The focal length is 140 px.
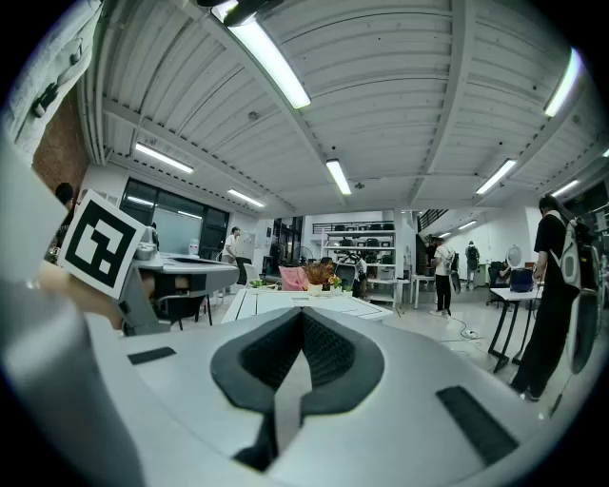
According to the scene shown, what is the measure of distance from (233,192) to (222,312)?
2.661 meters

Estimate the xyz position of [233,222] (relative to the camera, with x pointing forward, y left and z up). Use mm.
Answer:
(4695, 2421, 544)

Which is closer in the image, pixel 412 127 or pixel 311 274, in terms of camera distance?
pixel 311 274

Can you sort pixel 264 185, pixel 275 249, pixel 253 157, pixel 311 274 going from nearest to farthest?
pixel 311 274, pixel 253 157, pixel 264 185, pixel 275 249

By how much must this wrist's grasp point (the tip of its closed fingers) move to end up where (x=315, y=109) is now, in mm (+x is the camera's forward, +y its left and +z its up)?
(1363, -162, 1684)

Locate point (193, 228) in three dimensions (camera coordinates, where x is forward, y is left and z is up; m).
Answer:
(3.885, 3.452, 0.282)

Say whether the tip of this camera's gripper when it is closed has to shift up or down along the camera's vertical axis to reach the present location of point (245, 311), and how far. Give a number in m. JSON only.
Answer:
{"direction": "down", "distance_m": 0.287}

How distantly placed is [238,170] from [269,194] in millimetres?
1166

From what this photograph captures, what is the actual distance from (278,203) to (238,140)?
8.125 feet

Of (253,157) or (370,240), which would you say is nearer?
(253,157)

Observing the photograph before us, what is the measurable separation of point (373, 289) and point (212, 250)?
5.364 m

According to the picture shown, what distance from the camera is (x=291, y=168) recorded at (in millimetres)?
2828

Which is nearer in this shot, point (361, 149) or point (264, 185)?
point (361, 149)

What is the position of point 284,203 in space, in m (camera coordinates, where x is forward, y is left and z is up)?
(4.625, 0.601, 1.142)

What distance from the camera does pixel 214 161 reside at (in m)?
2.438

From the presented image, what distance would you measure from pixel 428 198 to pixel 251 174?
4.633 meters

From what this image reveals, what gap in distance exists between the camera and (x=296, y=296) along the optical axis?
0.936 m

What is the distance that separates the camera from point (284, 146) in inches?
86.36

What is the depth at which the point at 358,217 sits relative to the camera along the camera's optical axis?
551.3 cm

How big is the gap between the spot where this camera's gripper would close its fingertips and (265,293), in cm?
92.4

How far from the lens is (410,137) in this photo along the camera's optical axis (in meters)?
1.588

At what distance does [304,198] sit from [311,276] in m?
3.563

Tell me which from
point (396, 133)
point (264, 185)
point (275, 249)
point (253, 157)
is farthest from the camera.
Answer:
point (275, 249)

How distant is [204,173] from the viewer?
296.8 cm

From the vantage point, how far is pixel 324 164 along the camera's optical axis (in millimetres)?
2364

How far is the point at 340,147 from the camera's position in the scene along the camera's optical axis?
6.943 ft

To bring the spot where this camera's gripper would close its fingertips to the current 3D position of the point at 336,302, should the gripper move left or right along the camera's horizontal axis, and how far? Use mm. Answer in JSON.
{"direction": "right", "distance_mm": 209}
